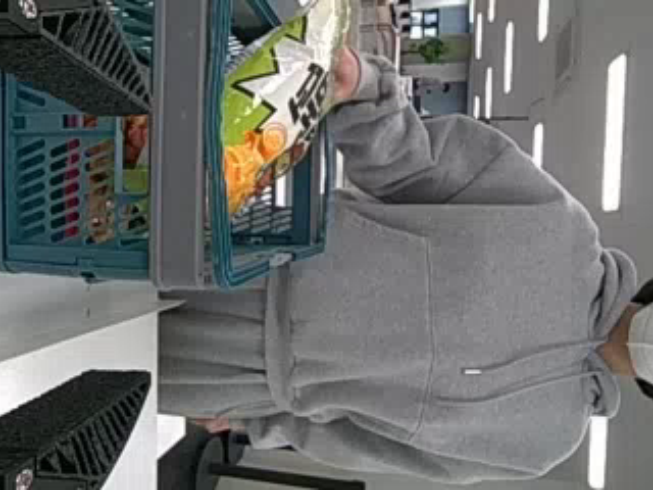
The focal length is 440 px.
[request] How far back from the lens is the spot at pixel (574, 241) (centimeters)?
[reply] 80.8 cm.
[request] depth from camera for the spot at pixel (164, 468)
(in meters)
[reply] 2.025 m.
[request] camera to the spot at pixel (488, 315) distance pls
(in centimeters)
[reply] 78.6 cm.
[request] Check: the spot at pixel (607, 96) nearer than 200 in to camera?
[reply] Yes.
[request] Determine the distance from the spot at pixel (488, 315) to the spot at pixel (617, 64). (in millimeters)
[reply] 3837 mm.
